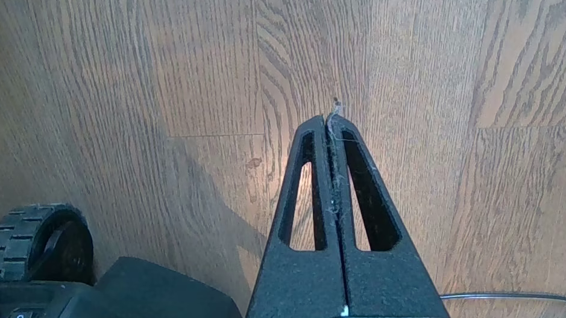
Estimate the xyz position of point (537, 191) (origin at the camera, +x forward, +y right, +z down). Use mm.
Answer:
(487, 327, 42)

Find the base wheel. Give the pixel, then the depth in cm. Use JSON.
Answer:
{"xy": [37, 241], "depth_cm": 44.1}

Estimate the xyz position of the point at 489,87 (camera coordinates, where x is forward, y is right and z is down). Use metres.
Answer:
(0.431, 0.235, -0.082)

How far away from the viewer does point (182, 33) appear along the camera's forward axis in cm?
42.5

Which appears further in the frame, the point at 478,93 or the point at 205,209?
the point at 205,209

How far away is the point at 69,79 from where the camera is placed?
45.5 centimetres

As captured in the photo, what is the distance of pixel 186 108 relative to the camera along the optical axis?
46.4 centimetres

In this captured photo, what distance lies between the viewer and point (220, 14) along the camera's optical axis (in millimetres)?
414

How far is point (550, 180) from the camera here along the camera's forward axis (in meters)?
0.480

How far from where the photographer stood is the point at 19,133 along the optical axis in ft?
1.604

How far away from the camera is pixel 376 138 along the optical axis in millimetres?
466

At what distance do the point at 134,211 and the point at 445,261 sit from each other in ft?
1.425

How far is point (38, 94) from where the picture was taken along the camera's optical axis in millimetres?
466

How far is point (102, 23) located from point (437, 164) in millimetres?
423

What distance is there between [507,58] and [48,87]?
528 millimetres

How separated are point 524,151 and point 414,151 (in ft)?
0.440

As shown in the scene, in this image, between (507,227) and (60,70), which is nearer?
(60,70)

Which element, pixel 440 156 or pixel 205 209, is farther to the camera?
pixel 205 209
